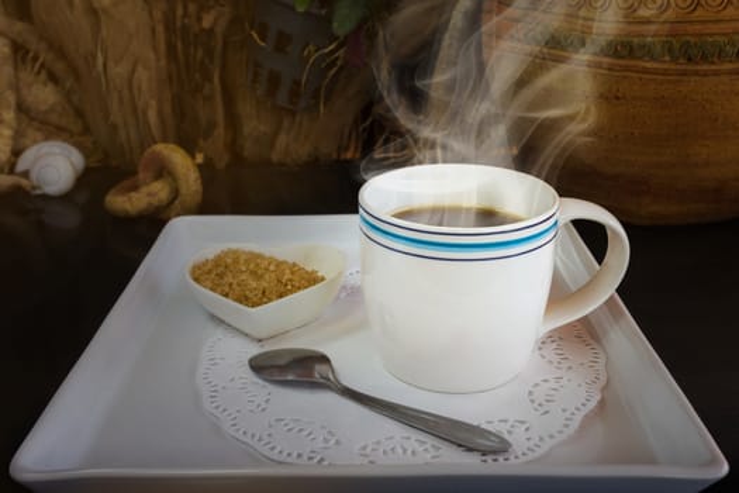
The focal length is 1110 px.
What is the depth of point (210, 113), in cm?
75.1
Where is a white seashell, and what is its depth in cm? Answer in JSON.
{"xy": [51, 166], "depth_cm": 69.8}
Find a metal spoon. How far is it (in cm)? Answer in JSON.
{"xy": [401, 413], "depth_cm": 43.7}
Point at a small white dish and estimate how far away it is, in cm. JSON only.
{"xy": [283, 306], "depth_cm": 49.5}
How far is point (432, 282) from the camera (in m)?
0.432
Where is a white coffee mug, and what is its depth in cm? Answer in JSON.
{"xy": [469, 273], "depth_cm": 43.0}
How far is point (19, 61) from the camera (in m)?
0.724
